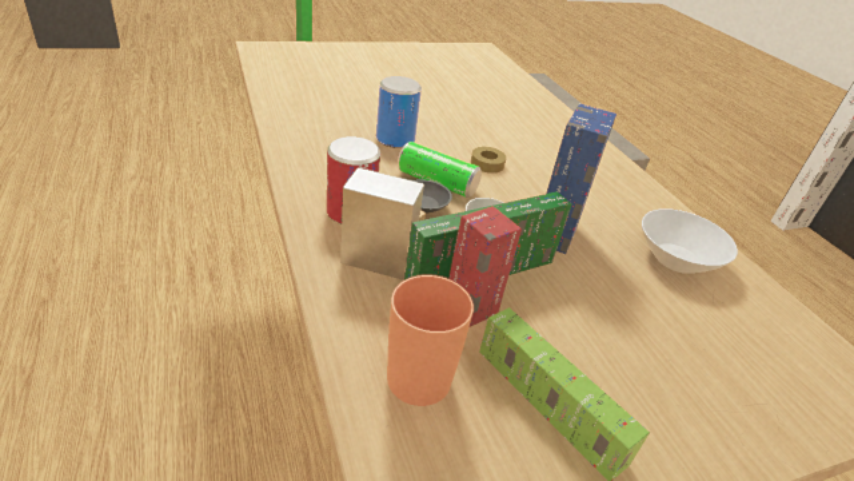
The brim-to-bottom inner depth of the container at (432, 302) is 0.11 m.
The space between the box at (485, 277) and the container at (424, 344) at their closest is 0.06 m.
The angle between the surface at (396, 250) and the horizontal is 90°.
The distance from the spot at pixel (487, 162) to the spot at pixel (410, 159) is 0.15 m.
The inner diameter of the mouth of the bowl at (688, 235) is 0.13 m.
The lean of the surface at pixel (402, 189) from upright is 90°.
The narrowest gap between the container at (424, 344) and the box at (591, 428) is 0.04 m.
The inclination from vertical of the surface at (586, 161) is 0°.
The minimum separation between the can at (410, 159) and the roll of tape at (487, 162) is 0.06 m.
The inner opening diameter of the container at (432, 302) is 0.08 m.
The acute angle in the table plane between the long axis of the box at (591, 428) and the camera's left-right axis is 53°.
